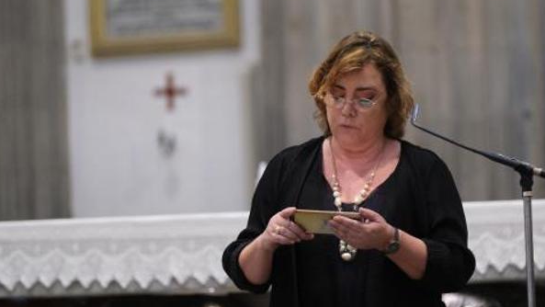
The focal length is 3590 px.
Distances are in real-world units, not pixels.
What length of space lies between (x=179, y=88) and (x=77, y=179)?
2.82 ft

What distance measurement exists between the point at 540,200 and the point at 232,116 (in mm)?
7543

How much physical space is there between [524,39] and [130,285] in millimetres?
6857

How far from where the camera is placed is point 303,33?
20.4 m

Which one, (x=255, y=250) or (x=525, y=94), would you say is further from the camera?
(x=525, y=94)

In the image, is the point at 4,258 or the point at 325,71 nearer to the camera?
the point at 325,71

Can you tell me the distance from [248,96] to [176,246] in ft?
24.0

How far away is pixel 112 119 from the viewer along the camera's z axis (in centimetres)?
2110

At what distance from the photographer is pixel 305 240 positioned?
877 cm

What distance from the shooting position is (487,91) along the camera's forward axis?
784 inches

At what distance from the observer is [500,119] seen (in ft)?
65.1

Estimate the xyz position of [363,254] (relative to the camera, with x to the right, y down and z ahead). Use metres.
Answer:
(0.23, 0.25, 8.90)

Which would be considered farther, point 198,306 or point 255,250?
point 198,306

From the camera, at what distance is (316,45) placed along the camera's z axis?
66.8 ft

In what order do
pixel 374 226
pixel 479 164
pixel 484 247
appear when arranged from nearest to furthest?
pixel 374 226 < pixel 484 247 < pixel 479 164

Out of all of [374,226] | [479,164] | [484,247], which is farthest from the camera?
[479,164]

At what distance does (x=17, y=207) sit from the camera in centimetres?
2113

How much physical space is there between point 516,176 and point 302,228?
11.3 m

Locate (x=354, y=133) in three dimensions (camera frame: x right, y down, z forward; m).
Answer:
(0.20, -0.05, 8.99)

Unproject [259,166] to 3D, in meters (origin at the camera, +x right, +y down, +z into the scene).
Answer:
(-0.07, 0.07, 19.05)

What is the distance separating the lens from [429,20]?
20.1 m

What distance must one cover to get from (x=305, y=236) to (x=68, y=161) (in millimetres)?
12679

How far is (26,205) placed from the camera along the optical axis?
2111 centimetres
